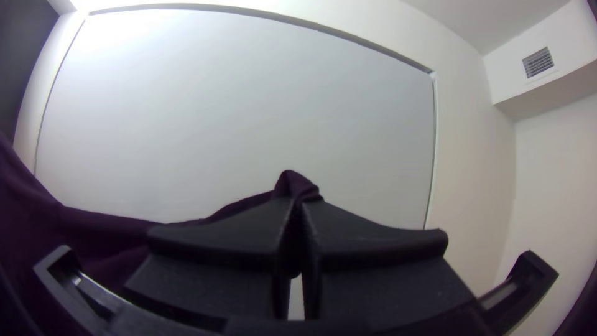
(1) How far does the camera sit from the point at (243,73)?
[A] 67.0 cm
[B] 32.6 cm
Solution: A
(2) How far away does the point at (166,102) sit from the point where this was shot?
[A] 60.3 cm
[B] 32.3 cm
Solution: A
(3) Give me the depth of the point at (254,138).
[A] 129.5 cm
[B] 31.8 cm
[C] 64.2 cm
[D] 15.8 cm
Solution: C
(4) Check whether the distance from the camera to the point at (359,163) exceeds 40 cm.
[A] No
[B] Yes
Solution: B
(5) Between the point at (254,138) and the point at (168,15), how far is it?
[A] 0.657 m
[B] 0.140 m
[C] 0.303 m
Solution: A
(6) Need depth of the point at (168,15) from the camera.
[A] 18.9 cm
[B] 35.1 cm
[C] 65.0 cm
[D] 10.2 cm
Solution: C
